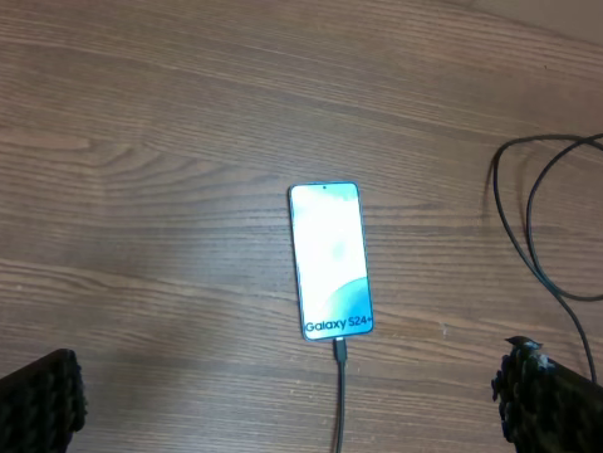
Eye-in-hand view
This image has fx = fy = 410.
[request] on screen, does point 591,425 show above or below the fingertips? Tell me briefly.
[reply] Point 591,425 appears below the fingertips in the picture.
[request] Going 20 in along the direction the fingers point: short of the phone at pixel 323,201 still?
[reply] No.
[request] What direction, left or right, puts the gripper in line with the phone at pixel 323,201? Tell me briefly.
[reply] Right for the phone at pixel 323,201.
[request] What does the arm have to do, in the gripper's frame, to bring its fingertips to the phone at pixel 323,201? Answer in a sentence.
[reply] Shift 1.8 in right, 3.5 in down and 12.6 in forward.
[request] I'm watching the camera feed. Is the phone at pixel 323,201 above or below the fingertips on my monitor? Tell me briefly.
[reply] In the frame, the phone at pixel 323,201 is above the fingertips.
